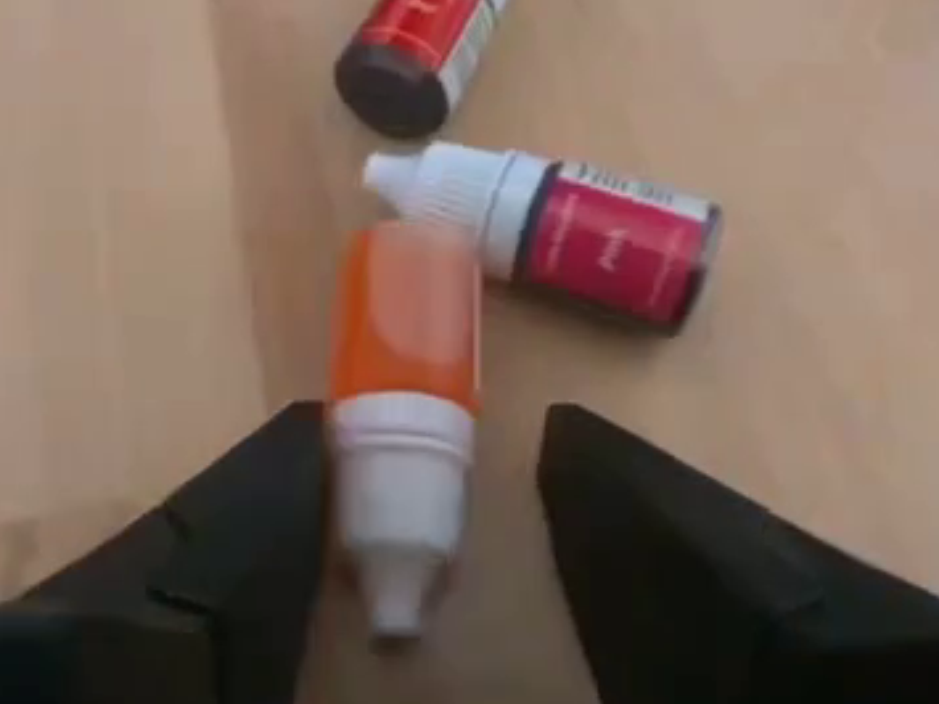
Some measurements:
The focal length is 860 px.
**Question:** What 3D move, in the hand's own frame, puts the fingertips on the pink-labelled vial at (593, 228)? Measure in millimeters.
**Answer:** right by 17, up by 25 and forward by 7

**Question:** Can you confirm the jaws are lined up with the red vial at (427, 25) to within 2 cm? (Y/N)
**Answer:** N

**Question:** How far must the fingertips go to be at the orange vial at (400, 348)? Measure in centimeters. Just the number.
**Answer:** 1.9

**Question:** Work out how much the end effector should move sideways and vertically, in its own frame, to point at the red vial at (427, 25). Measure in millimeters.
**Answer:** left by 3 and up by 48

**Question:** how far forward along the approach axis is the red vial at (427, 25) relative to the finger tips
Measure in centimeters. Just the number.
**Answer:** 3.3

